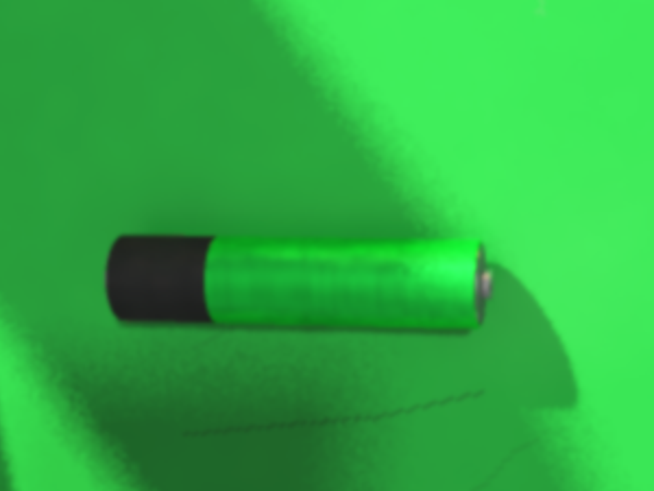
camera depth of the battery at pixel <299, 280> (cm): 15.4
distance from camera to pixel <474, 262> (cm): 15.0
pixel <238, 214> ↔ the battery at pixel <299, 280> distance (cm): 1.6
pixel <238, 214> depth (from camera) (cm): 16.5
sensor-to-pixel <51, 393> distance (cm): 17.6
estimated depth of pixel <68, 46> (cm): 16.6
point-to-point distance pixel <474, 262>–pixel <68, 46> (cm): 5.7
